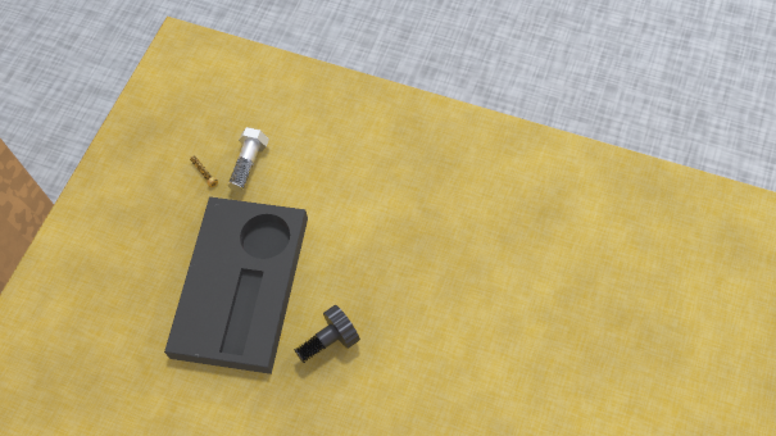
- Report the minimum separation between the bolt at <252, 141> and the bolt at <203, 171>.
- Roughly 1.0 centimeters.
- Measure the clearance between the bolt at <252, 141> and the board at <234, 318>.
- Roughly 1.2 centimeters.
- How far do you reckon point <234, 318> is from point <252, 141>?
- Roughly 13.5 centimeters.
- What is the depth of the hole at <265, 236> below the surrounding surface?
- Roughly 1.2 centimeters.
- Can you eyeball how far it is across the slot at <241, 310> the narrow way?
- Roughly 1.6 centimeters.
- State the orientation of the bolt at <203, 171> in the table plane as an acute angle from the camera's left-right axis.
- Roughly 52°.
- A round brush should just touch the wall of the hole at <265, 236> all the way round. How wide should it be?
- Roughly 3.5 centimeters.
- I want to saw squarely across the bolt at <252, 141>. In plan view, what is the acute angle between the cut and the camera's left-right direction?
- Roughly 20°.
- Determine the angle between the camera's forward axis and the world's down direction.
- Roughly 28°.
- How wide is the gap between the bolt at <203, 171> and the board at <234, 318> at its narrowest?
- Roughly 1.4 centimeters.
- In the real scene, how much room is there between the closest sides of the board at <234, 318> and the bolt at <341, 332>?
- Roughly 1.4 centimeters.
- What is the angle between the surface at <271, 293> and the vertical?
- Roughly 90°.
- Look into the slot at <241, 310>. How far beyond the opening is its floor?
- Roughly 0.6 centimeters.
